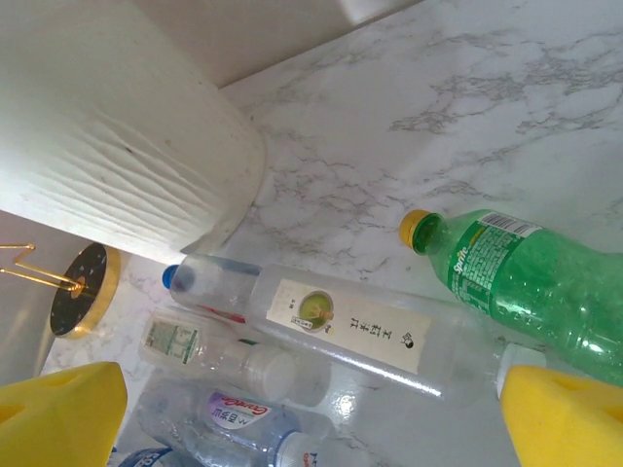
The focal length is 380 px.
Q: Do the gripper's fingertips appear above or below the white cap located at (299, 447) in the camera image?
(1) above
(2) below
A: 1
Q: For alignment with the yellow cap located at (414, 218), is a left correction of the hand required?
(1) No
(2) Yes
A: 1
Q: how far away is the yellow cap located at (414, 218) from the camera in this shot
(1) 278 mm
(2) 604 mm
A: 1
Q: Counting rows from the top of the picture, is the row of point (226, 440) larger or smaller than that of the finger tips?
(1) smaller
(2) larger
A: 2
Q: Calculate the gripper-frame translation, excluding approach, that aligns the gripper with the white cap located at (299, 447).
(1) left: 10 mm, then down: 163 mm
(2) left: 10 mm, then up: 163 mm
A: 1
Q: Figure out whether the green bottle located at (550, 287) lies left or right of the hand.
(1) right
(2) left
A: 1
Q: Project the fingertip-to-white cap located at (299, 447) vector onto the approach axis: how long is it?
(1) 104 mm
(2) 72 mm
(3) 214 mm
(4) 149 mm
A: 1
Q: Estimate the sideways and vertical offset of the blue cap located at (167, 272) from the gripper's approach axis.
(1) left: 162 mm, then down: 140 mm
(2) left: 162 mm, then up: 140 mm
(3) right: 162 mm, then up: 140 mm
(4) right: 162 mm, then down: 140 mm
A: 1
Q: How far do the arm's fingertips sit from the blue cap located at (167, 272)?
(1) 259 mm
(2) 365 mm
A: 2
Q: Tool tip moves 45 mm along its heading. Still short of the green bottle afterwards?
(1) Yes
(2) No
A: 1
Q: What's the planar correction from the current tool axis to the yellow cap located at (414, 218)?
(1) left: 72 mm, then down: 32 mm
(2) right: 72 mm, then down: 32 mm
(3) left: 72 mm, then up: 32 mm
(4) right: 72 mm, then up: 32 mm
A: 2
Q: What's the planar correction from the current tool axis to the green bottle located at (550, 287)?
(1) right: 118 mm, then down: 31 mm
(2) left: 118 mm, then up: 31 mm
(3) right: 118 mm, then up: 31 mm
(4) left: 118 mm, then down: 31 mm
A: 1
